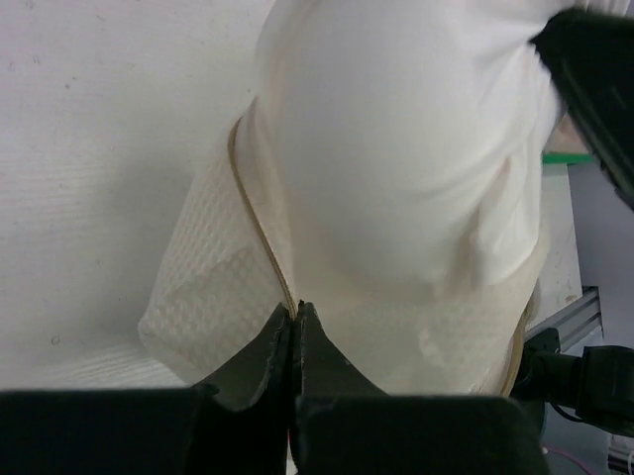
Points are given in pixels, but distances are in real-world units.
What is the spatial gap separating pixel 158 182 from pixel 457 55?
191 millimetres

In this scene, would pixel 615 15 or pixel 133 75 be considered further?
pixel 133 75

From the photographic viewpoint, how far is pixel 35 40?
211mm

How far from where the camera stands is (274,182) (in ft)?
0.546

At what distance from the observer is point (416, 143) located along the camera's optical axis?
0.496 feet

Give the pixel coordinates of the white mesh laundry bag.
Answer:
(198, 307)

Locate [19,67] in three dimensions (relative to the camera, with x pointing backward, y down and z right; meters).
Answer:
(-0.206, -0.093, -0.164)

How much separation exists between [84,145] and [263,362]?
0.203 m

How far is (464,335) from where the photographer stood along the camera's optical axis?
0.187m

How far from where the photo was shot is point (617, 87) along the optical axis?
0.425 feet

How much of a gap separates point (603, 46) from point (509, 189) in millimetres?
61

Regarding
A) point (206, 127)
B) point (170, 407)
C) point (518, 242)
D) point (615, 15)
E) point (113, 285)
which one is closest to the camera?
point (170, 407)

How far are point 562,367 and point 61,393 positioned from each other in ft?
1.783

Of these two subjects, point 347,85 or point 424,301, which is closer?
point 347,85

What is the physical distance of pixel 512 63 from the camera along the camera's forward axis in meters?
0.136

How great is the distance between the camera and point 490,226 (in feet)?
0.573

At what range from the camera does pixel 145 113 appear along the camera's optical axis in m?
0.244

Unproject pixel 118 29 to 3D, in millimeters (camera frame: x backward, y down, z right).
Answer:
(-237, -131, -127)
